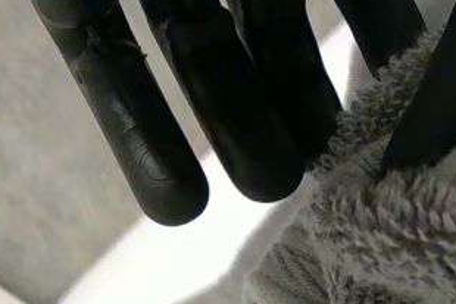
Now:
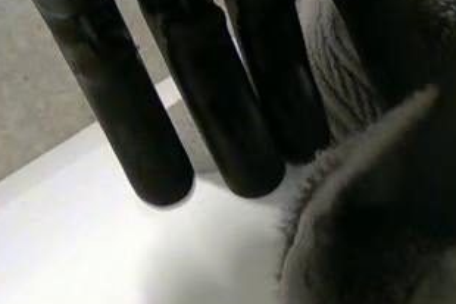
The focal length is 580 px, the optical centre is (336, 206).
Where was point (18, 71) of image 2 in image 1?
[109, 159]
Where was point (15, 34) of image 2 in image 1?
[101, 132]
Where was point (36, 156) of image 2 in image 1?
[136, 221]
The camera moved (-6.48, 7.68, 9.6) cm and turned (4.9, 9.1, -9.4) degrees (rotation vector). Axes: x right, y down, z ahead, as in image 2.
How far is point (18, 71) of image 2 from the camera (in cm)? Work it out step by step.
Match in image 1: (109, 159)
Lens distortion: small
Without the rotation = (109, 159) rotated by (-4.9, -9.1, 9.4) degrees = (5, 160)
Shift in y = 160 - 71 = 89 px
Pixels from centre = 160 - 206 = -46 px
Depth = (focal length * move down - pixels from centre * move ahead) / shift = (580 * 7.68 - (-46) * 9.6) / 89 = (4454.4 - (-441.6)) / 89 = 4896 / 89 = 55.0 cm
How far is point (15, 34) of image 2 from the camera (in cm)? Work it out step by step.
Match in image 1: (101, 132)
Lens distortion: small
Without the rotation = (101, 132) rotated by (-4.9, -9.1, 9.4) degrees = (2, 130)
Shift in y = 130 - 34 = 96 px
Pixels from centre = 130 - 206 = -76 px
Depth = (focal length * move down - pixels from centre * move ahead) / shift = (580 * 7.68 - (-76) * 9.6) / 96 = (4454.4 - (-729.6)) / 96 = 5184 / 96 = 54.0 cm
